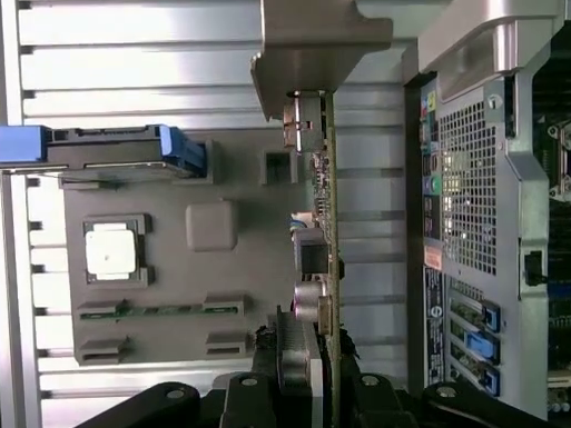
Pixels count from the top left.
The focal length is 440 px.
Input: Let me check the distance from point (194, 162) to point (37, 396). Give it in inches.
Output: 11.1 in
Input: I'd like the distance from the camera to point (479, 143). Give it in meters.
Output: 0.288 m
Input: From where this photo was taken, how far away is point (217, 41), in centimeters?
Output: 39.8 cm
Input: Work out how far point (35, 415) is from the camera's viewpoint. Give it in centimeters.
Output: 40.9 cm
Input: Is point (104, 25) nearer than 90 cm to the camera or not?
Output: yes
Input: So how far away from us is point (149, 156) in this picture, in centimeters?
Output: 24.6 cm
